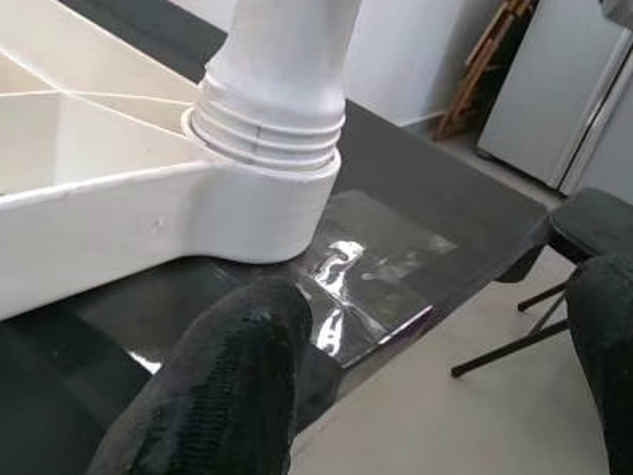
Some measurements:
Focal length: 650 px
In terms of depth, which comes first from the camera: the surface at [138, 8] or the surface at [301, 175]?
surface at [301, 175]
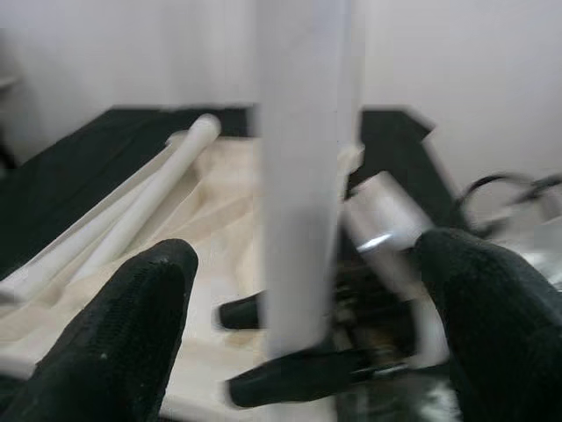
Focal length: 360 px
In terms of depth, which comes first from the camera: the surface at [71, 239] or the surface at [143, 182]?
surface at [71, 239]
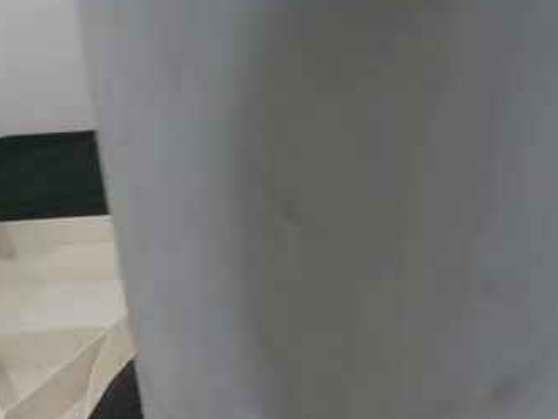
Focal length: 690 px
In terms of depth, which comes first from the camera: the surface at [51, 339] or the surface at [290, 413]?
surface at [290, 413]
